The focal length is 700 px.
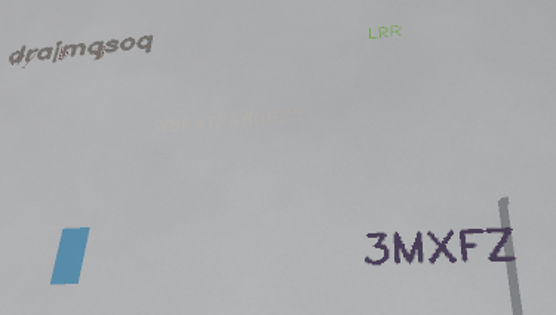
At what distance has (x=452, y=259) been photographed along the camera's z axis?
0.181 m

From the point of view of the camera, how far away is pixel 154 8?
10.12 inches

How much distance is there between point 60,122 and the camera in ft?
0.769

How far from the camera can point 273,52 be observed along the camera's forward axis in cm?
23.3

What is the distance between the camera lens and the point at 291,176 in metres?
0.205

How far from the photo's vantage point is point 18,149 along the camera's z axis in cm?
23.1
